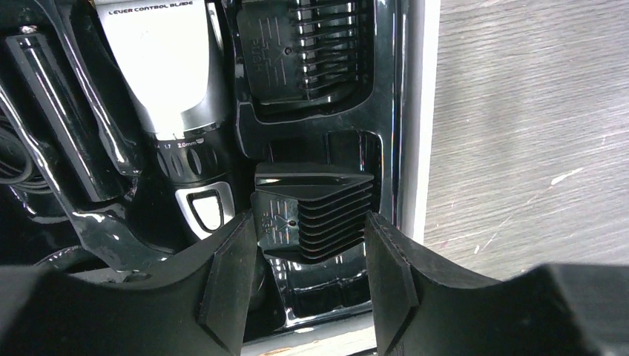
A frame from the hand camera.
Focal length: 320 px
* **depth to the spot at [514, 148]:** 23 centimeters
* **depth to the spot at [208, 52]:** 12 centimeters
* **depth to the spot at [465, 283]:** 6 centimeters
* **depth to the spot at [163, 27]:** 12 centimeters
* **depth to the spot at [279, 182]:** 13 centimeters
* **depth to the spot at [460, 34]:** 18 centimeters
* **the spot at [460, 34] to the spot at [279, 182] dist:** 14 centimeters
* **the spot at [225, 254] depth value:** 10 centimeters
